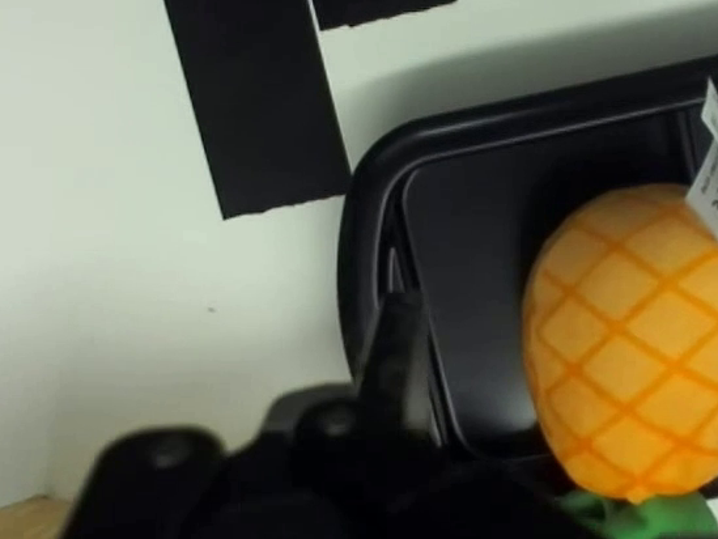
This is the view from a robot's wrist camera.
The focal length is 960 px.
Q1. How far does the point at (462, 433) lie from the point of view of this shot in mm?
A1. 370 mm.

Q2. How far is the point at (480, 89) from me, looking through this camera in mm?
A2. 340 mm.

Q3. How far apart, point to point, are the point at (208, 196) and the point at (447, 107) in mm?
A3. 95 mm.

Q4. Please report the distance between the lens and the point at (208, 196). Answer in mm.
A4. 367 mm.

